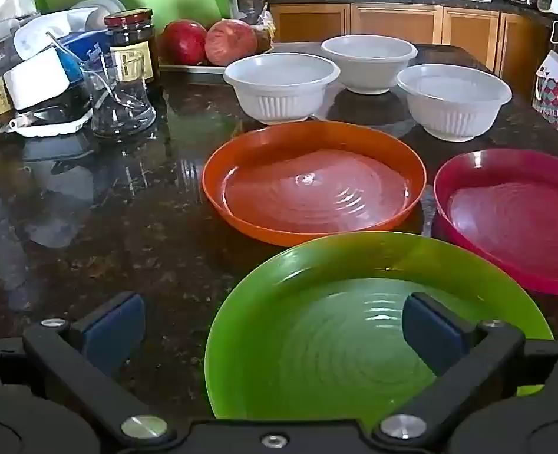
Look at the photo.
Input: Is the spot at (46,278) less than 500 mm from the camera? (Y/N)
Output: Y.
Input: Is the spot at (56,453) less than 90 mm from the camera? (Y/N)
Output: Y.
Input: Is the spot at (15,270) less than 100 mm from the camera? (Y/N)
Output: N.
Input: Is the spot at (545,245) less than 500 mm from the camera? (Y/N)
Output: Y.
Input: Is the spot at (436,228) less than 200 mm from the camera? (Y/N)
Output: N.
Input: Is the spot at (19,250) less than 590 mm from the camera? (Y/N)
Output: Y.
